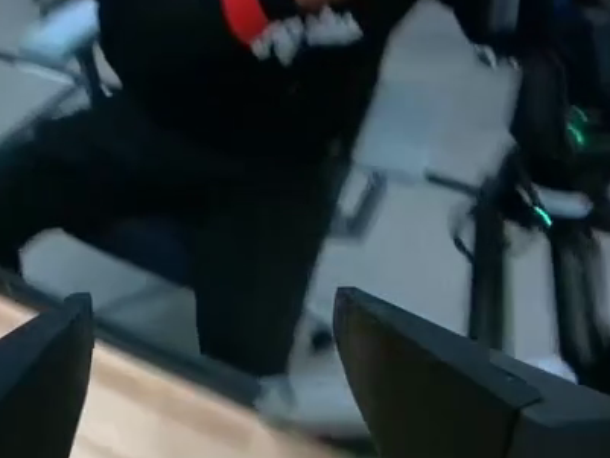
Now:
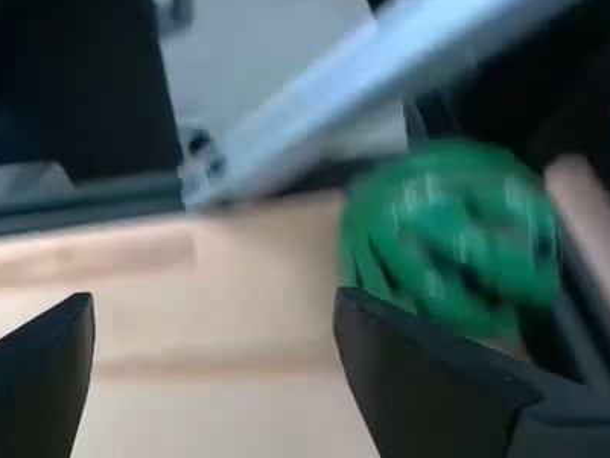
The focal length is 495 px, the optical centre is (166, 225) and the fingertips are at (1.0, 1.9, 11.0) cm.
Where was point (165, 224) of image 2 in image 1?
[239, 413]
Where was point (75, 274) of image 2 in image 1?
[167, 410]
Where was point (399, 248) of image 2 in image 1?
out of view
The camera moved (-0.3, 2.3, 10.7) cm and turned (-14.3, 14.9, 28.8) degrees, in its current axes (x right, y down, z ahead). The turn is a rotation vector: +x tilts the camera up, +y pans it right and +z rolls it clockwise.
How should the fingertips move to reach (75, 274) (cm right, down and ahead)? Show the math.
Same point in image 1: (167, 410)
Lens distortion: small, but the point shifts too little to triangulate reliably
Depth ≈ 19.4 cm
Right of the camera = (x − centre x) × depth / focal length = (75 − 166) × 19.4 / 495 = -3.6 cm
Down from the camera = (y − centre y) × depth / focal length = (274 − 225) × 19.4 / 495 = 1.9 cm
From the fingertips = (right, down, depth) − fingertips = (-3.6, 1.9, 19.4) − (1.0, 1.9, 11.0) = (-4.6, 0.0, 8.4) cm
Would the fingertips close on that exact spot? no
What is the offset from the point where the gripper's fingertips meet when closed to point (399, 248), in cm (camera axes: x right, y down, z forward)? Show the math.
Same point in image 1: out of view, so can't triangulate
Depth ≈ 13.7 cm
Right of the camera = (x − centre x) × depth / focal length = (399 − 166) × 13.7 / 495 = 6.4 cm
Down from the camera = (y − centre y) × depth / focal length = (248 − 225) × 13.7 / 495 = 0.6 cm
From the fingertips = (right, down, depth) − fingertips = (6.4, 0.6, 13.7) − (1.0, 1.9, 11.0) = (5.4, -1.3, 2.7) cm
Would the fingertips close on that exact spot? no
